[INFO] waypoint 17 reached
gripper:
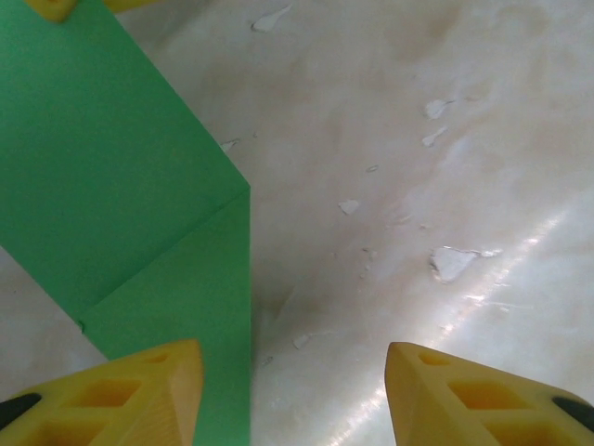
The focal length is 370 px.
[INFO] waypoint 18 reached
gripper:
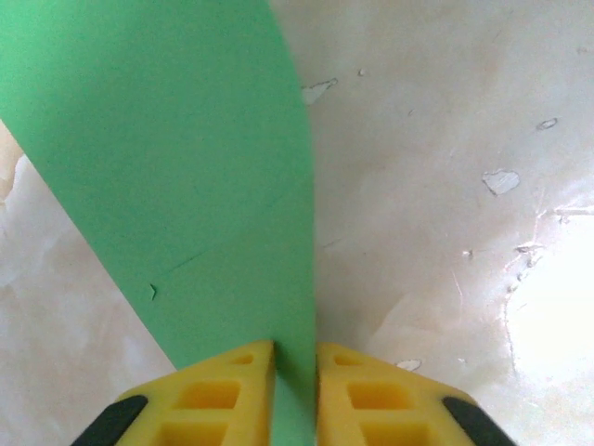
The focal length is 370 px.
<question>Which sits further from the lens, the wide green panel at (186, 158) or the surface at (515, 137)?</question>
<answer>the wide green panel at (186, 158)</answer>
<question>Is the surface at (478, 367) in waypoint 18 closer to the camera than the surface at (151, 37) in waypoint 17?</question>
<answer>yes</answer>
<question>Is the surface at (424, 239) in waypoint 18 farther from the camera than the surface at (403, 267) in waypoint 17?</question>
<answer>no</answer>
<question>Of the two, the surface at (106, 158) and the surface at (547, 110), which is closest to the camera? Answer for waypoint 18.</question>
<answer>the surface at (547, 110)</answer>
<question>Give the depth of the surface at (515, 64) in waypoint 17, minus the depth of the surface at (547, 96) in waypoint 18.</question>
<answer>46 mm</answer>
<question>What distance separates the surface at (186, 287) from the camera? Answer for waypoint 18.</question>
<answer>roughly 120 mm</answer>
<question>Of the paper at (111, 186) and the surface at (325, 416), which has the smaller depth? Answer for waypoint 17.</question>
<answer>the paper at (111, 186)</answer>
